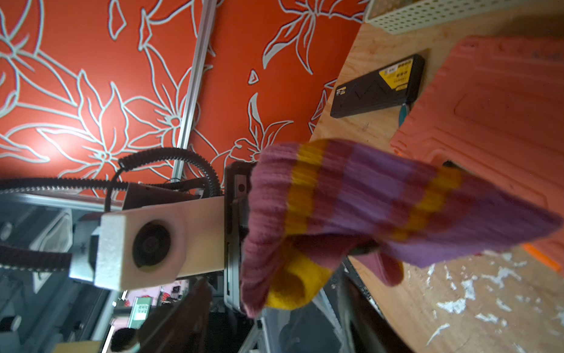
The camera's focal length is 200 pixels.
The camera depth at the surface at column 197, row 312 is 8.0 cm.
In camera coordinates, the surface at column 135, row 126 has a depth of 61.0 cm.
The surface at column 203, row 45 sits 54.7 cm from the camera.
The surface at column 105, row 186 is at a depth of 17.3 cm.
The distance from the camera to the surface at column 172, row 67 comes out to 56.6 cm.
distance from the surface at column 197, row 312 to the surface at column 452, row 8 is roughly 53.0 cm
